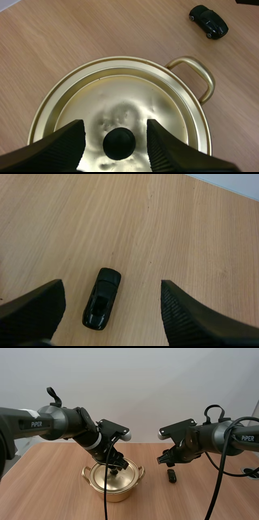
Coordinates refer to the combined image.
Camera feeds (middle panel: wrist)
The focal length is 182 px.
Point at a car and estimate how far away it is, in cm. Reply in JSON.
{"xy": [102, 298], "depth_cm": 19.3}
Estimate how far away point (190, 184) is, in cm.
32.0
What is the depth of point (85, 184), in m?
0.270
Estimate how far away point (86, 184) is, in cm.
27.0
